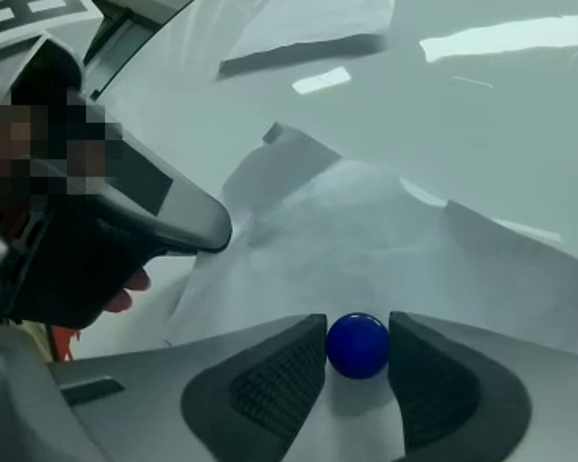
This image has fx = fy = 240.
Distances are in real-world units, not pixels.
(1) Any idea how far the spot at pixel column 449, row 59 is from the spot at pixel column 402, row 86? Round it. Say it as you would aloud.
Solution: Five centimetres
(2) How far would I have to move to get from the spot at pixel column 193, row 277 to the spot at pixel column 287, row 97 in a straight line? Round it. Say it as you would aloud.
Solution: Sixteen centimetres
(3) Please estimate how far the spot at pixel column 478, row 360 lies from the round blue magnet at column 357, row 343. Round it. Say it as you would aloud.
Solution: Six centimetres
